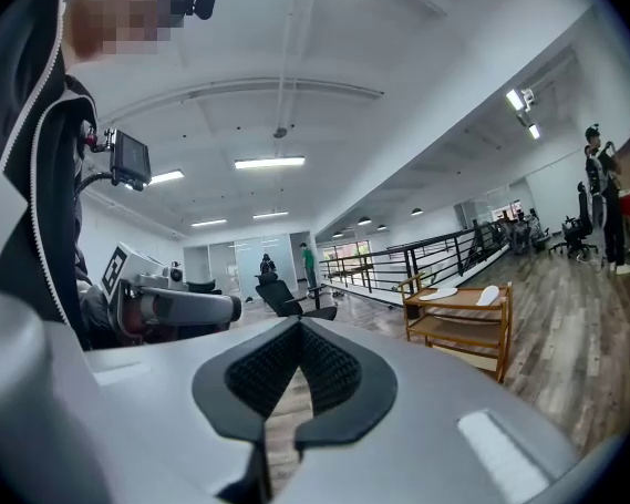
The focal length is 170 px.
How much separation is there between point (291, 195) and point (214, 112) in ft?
13.98

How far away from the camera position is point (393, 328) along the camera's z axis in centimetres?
206.8

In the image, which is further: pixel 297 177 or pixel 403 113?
pixel 297 177

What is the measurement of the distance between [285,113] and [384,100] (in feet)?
5.63

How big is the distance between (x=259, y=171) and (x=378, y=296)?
4.25m

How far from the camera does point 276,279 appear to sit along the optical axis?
2.26 meters

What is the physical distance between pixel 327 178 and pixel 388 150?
2842 millimetres

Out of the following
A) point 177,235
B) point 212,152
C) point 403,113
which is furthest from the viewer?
point 177,235

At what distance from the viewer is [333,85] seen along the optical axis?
1720mm

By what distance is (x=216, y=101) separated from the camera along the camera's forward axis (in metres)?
1.72

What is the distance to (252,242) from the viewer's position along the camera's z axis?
20.488ft

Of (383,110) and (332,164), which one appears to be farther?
(332,164)

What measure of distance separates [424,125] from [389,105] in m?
0.81

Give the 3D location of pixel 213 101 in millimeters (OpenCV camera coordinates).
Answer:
(-1546, -2300, 1698)

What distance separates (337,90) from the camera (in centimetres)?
187.5

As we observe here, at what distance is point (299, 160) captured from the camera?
8.580ft

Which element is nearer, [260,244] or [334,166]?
[334,166]

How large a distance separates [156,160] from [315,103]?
3524mm

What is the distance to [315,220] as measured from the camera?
6.83 metres

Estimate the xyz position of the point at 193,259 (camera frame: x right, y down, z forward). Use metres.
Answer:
(-4.831, 0.402, 5.725)

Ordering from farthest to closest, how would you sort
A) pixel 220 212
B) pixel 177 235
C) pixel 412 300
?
1. pixel 220 212
2. pixel 177 235
3. pixel 412 300

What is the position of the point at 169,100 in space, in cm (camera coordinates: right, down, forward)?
(-204.1, -211.9, 128.7)

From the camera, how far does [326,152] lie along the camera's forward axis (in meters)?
3.78
